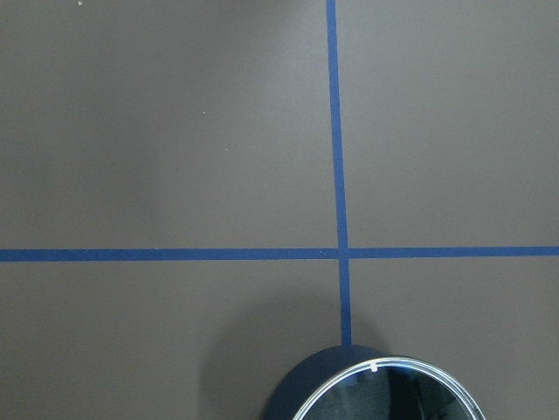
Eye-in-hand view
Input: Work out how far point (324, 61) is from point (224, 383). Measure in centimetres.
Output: It's about 32.2 centimetres.
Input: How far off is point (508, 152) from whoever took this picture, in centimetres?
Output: It's roughly 44.6 centimetres from the lens.
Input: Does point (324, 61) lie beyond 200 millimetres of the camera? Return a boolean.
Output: true
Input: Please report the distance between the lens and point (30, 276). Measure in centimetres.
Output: Point (30, 276) sits about 33.1 centimetres away.
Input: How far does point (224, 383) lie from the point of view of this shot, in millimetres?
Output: 353 millimetres from the camera.
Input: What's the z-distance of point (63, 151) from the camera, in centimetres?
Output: About 34.8 centimetres from the camera.
